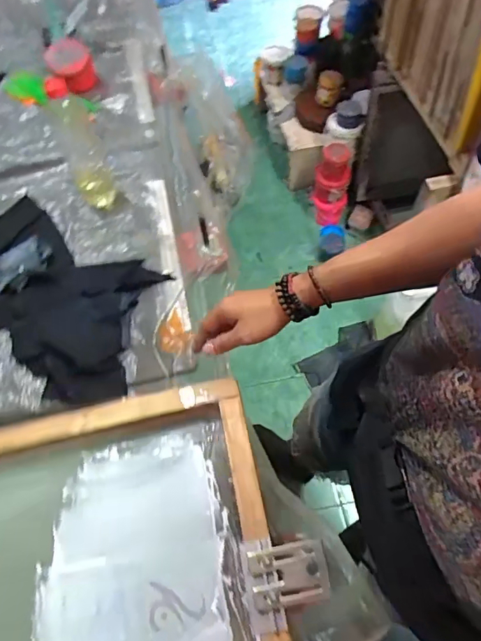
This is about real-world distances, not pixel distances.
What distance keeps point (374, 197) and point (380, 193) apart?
28 millimetres

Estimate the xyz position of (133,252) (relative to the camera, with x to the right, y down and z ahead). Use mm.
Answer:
(-179, -117, 758)

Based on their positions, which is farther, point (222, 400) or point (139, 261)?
point (139, 261)

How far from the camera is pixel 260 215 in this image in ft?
6.11

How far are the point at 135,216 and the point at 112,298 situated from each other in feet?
0.60

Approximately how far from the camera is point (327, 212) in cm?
181.9

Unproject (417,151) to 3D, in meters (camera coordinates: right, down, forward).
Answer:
(0.677, -0.650, 1.680)

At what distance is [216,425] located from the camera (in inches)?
24.04

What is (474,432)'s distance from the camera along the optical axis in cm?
28.8

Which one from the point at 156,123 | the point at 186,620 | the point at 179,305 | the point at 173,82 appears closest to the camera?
the point at 186,620

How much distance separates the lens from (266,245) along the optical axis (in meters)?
1.80

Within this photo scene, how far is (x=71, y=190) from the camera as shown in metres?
0.86

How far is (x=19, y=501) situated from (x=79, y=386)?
154mm

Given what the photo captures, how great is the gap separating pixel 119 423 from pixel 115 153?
1.776 ft

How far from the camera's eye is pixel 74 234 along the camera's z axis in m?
0.80

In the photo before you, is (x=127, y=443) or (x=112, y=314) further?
(x=112, y=314)

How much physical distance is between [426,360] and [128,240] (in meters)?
0.58

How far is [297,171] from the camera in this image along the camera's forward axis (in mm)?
2024

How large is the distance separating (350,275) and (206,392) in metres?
0.24

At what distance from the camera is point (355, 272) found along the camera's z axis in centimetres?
49.4

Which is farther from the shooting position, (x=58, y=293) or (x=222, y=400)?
(x=58, y=293)

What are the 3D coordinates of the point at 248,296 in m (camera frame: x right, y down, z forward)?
(0.010, -0.031, 0.561)

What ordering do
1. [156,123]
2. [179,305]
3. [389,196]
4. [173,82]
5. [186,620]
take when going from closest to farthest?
[186,620]
[179,305]
[156,123]
[173,82]
[389,196]
